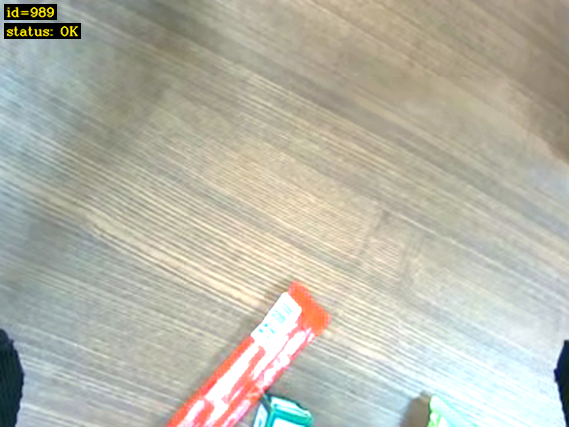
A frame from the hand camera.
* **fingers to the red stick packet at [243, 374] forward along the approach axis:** 161 mm
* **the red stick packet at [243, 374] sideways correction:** Left: 28 mm
